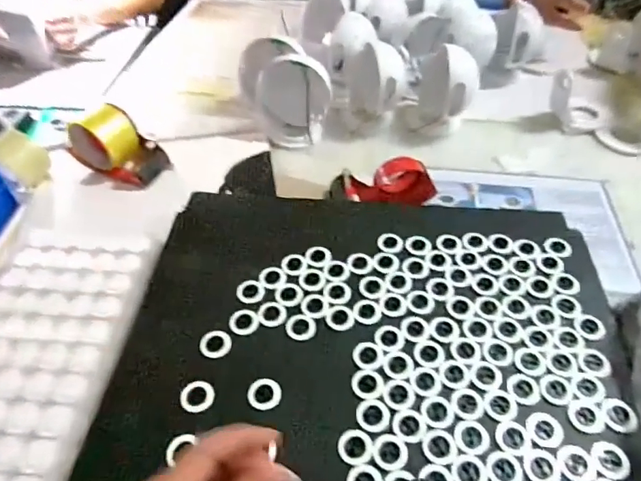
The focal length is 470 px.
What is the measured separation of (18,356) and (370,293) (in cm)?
35.9

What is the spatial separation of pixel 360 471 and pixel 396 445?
38 millimetres

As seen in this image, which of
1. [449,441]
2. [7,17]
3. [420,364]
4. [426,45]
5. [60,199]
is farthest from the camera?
[7,17]

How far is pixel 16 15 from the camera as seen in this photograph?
97.2 cm

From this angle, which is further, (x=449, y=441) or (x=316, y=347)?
(x=316, y=347)

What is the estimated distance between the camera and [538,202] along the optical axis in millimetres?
689

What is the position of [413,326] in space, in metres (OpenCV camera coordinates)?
(0.094, 0.086, 0.476)

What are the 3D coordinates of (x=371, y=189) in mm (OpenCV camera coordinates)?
(72, -72, 665)

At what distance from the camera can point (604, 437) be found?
403mm

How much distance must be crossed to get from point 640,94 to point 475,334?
2.105 feet

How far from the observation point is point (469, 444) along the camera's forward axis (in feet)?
1.31

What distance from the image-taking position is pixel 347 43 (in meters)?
0.82

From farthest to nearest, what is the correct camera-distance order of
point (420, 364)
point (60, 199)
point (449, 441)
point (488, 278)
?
point (60, 199)
point (488, 278)
point (420, 364)
point (449, 441)

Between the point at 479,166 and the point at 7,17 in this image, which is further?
the point at 7,17

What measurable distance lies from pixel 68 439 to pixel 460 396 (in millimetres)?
353

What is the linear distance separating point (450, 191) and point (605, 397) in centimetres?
35.9

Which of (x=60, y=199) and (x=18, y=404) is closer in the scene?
(x=18, y=404)

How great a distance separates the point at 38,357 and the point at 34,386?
1.16 inches

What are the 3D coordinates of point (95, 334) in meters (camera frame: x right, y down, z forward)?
(-0.232, 0.096, 0.485)

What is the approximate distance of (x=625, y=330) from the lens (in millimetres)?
466

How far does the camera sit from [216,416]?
1.404 ft

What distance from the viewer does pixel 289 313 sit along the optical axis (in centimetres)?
48.6

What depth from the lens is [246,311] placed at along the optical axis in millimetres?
486
